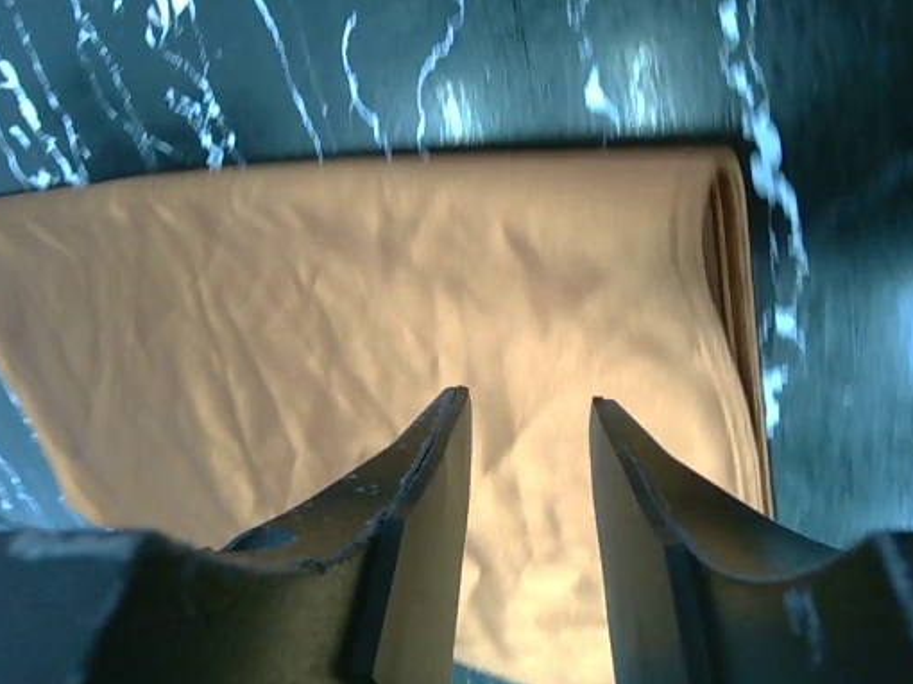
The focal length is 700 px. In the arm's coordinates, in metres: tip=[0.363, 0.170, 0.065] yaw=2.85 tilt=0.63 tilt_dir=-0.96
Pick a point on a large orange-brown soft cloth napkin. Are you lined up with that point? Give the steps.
Large orange-brown soft cloth napkin: pixel (212, 341)
Going straight down, the gripper lands at: (621, 312)
Gap right in the picture ≈ -0.193 m
Gap up in the picture ≈ -0.064 m
Picture right, in the arm's axes = (cos(yaw), sin(yaw)) = (cos(2.85), sin(2.85)) = (-0.958, 0.287)
Picture up, in the arm's axes = (-sin(yaw), cos(yaw)) = (-0.287, -0.958)
Move = gap right × picture right + gap up × picture up = -0.193 × (-0.958, 0.287) + (-0.064) × (-0.287, -0.958) = (0.203, 0.006) m
Goal = tip + move = (0.363, 0.170) + (0.203, 0.006) = (0.566, 0.176) m
Length of the move = √(0.203² + 0.006²) = 0.203 m
Lined up (within 0.02 m)? 0.203 ≥ 0.02, so no
